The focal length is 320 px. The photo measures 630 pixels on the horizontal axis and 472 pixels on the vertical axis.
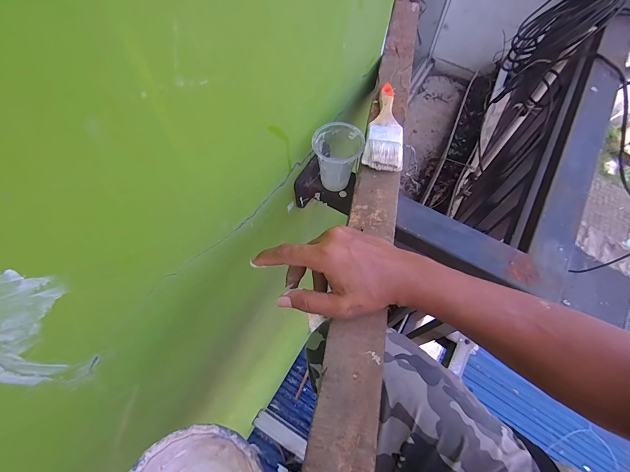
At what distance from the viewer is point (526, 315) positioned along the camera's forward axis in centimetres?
28.0

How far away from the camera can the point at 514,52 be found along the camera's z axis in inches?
35.42

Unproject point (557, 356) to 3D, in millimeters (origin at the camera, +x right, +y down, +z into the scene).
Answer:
(202, 101, 264)

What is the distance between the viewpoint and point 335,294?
29.8cm

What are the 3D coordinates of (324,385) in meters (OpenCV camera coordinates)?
(0.009, 0.138, 0.292)

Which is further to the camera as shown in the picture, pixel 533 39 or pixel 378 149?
pixel 533 39

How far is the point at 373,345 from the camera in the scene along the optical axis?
311 mm

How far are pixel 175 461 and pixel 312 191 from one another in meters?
0.39

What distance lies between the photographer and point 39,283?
0.19 meters

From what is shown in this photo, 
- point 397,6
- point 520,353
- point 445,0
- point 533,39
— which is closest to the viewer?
point 520,353

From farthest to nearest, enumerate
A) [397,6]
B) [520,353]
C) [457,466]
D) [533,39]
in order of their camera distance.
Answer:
[533,39], [397,6], [457,466], [520,353]

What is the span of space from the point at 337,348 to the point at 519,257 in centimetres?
32.1

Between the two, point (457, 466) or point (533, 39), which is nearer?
point (457, 466)

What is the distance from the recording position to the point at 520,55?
2.914 ft

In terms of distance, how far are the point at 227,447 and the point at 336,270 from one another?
8.76 inches

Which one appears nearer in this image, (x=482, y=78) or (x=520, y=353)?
(x=520, y=353)

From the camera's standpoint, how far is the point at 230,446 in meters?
0.33

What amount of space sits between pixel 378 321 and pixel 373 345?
0.02m

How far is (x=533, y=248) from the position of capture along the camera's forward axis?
0.47 m

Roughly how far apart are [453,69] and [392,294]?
2185 mm

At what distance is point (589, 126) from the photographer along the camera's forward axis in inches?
22.19

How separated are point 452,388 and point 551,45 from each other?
0.87 m

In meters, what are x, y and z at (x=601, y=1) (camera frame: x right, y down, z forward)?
(0.634, -0.518, 0.700)
